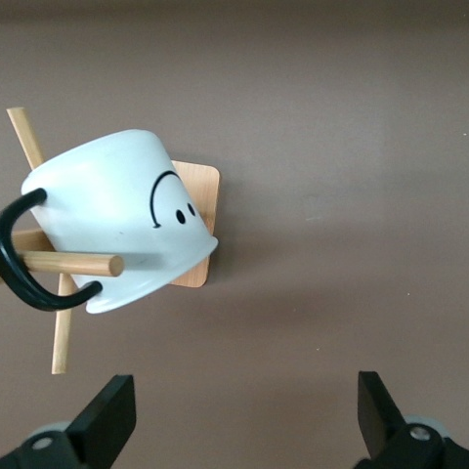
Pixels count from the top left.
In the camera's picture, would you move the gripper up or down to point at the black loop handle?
Up.
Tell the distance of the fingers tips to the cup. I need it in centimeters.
12.8cm.
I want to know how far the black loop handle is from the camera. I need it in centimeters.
18.2cm.
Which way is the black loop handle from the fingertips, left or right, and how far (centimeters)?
Left 11.9cm.
